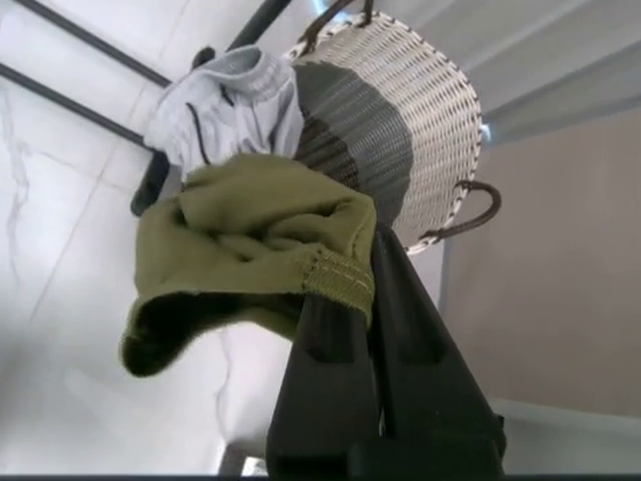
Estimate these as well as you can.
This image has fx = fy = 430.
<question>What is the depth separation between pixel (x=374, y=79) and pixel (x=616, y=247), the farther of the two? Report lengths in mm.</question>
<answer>around 199 mm</answer>
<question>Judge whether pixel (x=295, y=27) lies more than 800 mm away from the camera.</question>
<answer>yes</answer>
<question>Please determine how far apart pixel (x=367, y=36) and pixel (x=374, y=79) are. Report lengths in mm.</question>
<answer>around 119 mm</answer>
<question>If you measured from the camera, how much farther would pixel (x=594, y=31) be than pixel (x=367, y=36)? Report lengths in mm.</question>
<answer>around 407 mm</answer>
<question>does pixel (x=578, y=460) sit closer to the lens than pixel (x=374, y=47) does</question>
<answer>no</answer>
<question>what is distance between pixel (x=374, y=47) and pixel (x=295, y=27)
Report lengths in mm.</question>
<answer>around 525 mm</answer>
